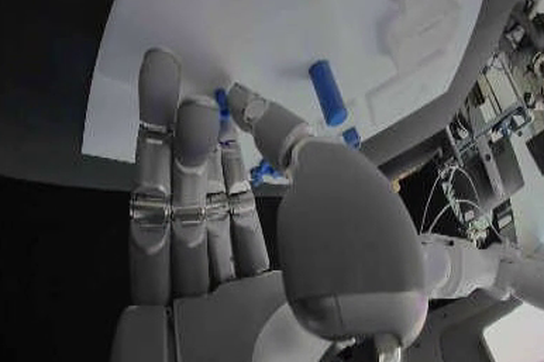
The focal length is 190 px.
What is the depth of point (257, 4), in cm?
9.8
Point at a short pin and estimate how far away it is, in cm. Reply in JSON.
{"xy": [330, 93], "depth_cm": 12.2}
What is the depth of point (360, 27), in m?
0.125
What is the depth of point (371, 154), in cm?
47.4
